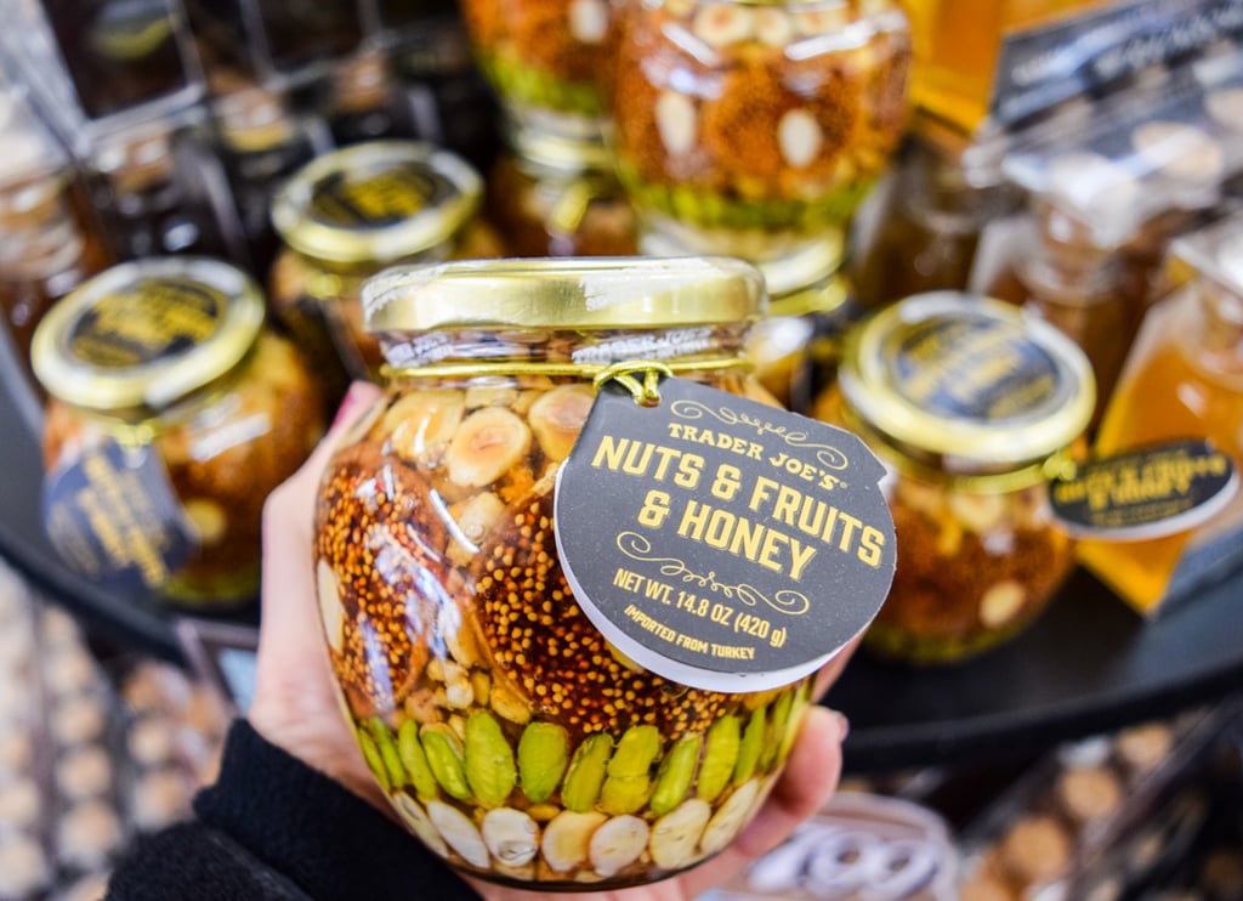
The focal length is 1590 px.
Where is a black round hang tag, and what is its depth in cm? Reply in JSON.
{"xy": [721, 536], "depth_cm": 27.6}
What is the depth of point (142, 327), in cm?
45.1
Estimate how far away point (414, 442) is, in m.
0.298
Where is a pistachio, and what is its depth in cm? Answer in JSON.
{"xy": [488, 760], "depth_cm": 29.0}
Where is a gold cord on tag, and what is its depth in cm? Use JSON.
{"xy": [579, 370], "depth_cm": 29.4}
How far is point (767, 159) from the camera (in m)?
0.405
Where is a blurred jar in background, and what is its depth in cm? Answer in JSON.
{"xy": [965, 463], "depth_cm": 40.1}
